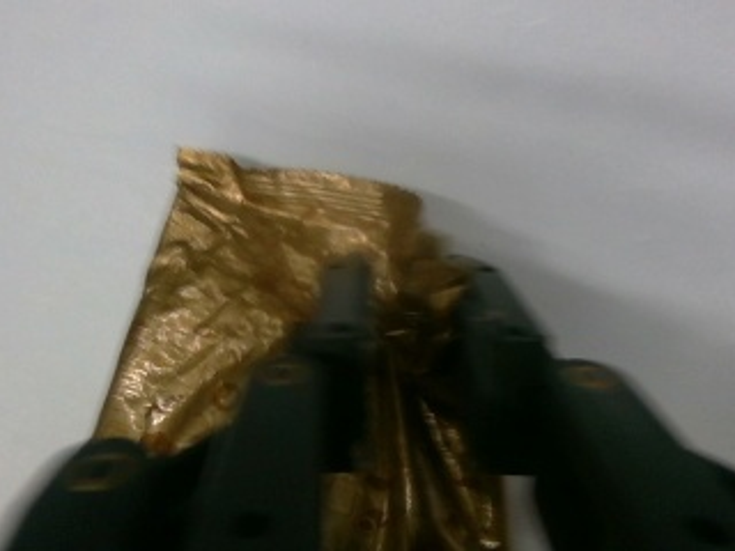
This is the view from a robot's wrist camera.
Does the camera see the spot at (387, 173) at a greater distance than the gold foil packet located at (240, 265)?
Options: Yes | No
Yes
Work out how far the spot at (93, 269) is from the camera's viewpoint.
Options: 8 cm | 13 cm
13 cm
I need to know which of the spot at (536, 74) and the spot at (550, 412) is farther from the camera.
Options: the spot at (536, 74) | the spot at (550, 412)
the spot at (536, 74)
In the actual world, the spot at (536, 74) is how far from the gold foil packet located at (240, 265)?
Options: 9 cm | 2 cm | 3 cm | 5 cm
9 cm
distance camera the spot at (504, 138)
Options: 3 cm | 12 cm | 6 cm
12 cm
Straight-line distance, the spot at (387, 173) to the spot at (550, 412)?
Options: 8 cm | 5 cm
8 cm
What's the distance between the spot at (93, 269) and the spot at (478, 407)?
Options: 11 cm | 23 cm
11 cm
